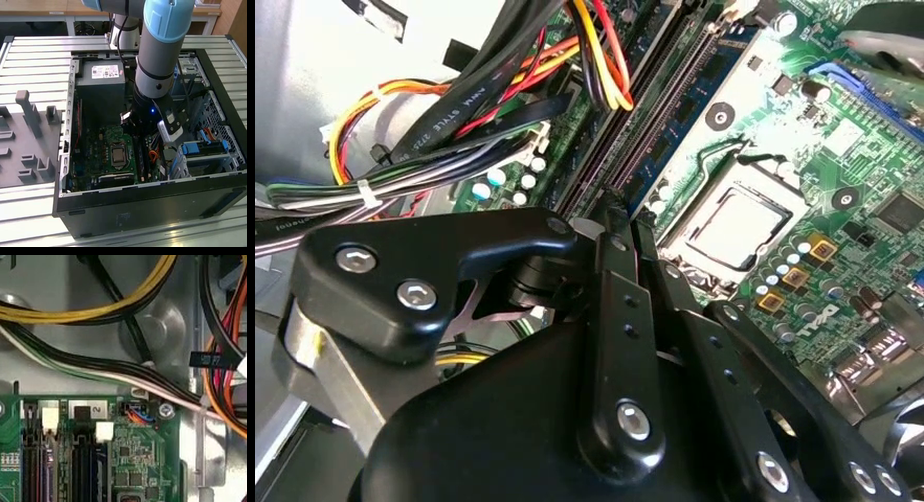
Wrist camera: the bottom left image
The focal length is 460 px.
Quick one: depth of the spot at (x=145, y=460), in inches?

7.7in.

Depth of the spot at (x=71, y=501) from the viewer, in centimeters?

18.3cm.

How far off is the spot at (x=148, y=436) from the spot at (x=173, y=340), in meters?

0.045m.

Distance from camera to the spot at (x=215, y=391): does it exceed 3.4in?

Yep.

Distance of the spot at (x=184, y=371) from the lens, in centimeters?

21.1cm.

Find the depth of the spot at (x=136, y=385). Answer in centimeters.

19.3cm.

